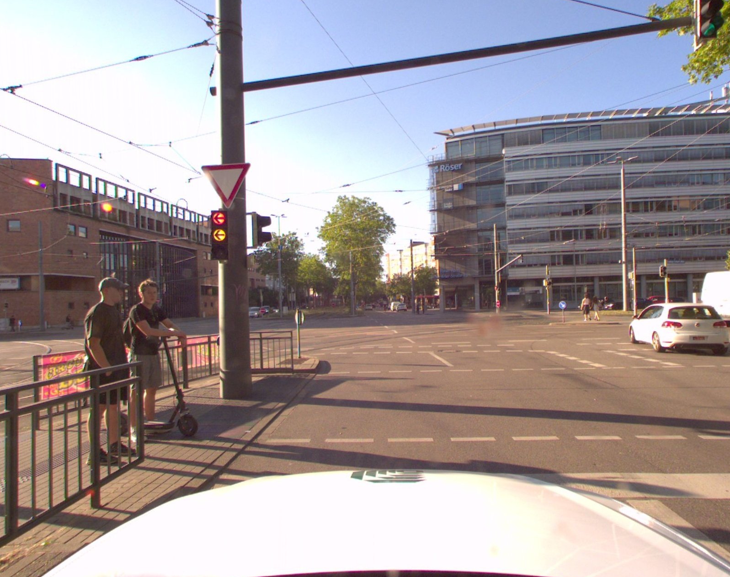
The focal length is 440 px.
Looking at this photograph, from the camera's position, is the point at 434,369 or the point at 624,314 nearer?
the point at 434,369

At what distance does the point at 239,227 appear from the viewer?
7737 millimetres

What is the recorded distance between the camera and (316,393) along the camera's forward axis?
7766mm

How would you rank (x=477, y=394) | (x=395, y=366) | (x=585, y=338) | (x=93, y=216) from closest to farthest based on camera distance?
(x=477, y=394) < (x=395, y=366) < (x=585, y=338) < (x=93, y=216)

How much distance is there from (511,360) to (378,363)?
3549 mm

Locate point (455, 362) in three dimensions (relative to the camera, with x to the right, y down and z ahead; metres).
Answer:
(2.38, 1.90, 11.37)

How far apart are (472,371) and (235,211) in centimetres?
595

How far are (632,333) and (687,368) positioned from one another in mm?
6261

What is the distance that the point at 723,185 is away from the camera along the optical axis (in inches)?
2192

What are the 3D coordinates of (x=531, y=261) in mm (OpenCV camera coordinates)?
(22469, -3574, 58777)

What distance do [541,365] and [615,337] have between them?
8821 millimetres

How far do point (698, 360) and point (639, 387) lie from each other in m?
4.48

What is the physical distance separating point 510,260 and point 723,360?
50.5 meters

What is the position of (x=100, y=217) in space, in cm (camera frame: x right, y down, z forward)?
(-3643, -956, 6313)

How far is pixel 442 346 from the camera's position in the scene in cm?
1540

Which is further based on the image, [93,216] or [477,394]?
[93,216]

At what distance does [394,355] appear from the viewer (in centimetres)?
1330

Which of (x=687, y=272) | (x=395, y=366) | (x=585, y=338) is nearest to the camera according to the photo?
(x=395, y=366)

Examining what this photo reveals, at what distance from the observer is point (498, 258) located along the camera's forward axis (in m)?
57.3

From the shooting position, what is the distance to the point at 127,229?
68.0 m

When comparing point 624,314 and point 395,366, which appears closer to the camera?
point 395,366

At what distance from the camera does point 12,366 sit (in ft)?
46.5

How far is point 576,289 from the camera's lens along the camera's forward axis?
57.0m
